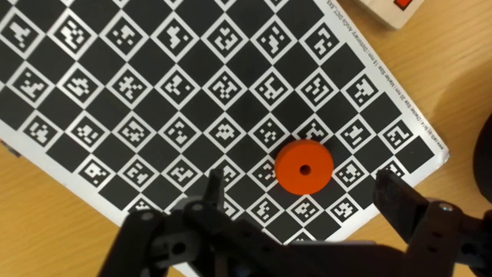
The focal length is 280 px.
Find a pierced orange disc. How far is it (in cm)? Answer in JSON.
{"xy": [297, 158], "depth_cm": 17.5}
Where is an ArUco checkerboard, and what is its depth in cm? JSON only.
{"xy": [246, 145], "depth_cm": 18.3}
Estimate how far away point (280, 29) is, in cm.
16.1
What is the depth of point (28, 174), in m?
0.21
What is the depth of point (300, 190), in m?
0.18
